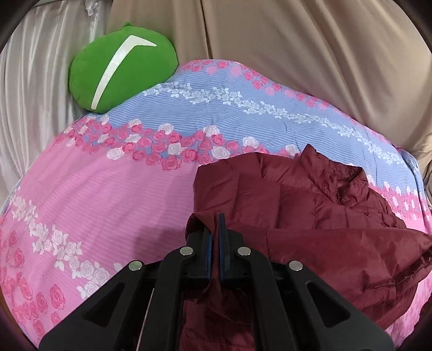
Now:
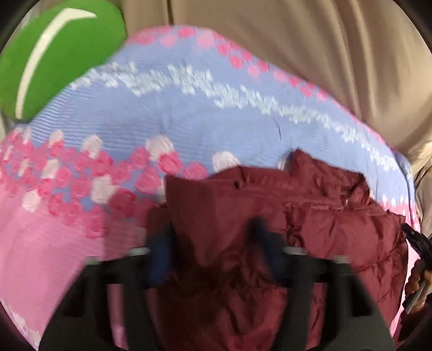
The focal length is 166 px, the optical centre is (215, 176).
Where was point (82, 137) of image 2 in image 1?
[158, 123]
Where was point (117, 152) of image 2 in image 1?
[185, 132]
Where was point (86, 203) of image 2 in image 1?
[164, 155]
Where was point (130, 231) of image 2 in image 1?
[194, 167]
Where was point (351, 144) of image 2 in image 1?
[346, 137]
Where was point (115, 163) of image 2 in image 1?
[184, 137]
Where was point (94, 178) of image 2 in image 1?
[169, 143]
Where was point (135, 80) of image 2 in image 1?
[191, 94]
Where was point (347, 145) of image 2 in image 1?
[343, 138]
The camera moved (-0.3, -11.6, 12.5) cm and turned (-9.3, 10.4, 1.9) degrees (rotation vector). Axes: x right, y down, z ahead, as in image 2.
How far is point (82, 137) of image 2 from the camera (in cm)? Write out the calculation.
Same point in image 1: (158, 123)
Lens distortion: too large to triangulate
Estimated depth ≈ 18.5 cm
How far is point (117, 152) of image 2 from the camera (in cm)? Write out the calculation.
Same point in image 1: (185, 132)
Lens distortion: too large to triangulate
Estimated depth ≈ 18.8 cm
